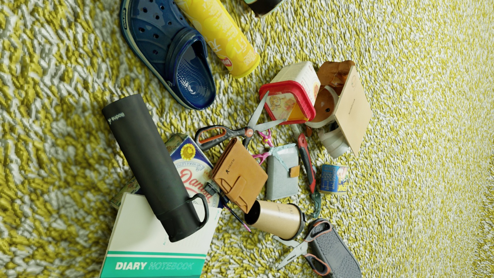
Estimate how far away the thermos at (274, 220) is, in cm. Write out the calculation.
Edges: (251, 207), (303, 227)
True size parallel to the image plane ≈ 13.4 cm
Apparent size = √((303 − 251)² + (227 − 207)²) = 56 px
Focal length ≈ 350 px
Distance = focal length × true size ÷ apparent size = 350 × 13.4 ÷ 56 = 83.8 cm
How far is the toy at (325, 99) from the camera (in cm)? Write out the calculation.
Edges: (344, 60), (309, 136)
True size parallel to the image plane ≈ 21.5 cm
Apparent size = √((344 − 309)² + (136 − 60)²) = 84 px
Distance = focal length × true size ÷ apparent size = 350 × 21.5 ÷ 84 = 89.6 cm
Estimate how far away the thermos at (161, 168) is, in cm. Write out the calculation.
Edges: (118, 99), (196, 231)
True size parallel to the image plane ≈ 25.3 cm
Apparent size = √((196 − 118)² + (231 − 99)²) = 153 px
Distance = focal length × true size ÷ apparent size = 350 × 25.3 ÷ 153 = 57.9 cm
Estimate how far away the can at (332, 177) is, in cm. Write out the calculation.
Edges: (333, 165), (333, 194)
True size parallel to the image plane ≈ 8.3 cm
Apparent size = 194 − 165 = 29 px
Distance = focal length × true size ÷ apparent size = 350 × 8.3 ÷ 29 = 100.2 cm
